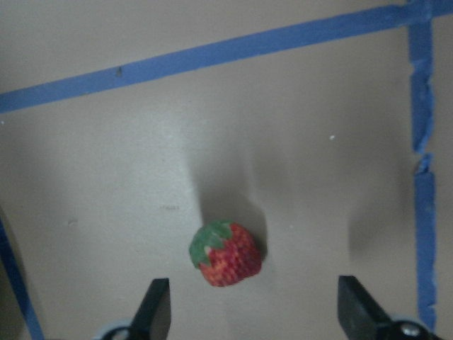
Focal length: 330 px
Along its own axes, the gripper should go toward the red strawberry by 1 cm to the left and 2 cm up.
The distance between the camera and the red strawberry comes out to 16 cm.
